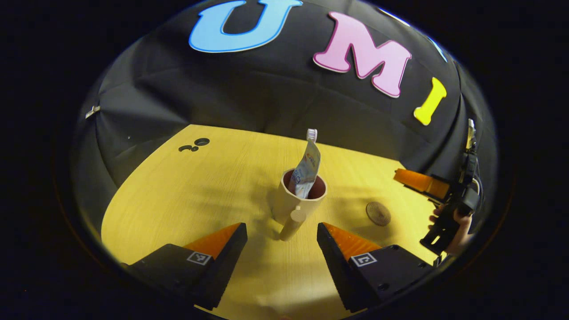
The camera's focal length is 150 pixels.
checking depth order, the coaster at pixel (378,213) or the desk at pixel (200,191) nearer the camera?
The desk

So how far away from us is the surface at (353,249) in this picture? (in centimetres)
8.1 cm

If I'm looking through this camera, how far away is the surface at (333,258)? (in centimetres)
8.2 cm

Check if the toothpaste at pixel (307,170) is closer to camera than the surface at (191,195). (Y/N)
Y

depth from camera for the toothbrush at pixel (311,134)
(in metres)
0.208 m

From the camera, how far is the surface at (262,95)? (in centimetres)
38.1 cm

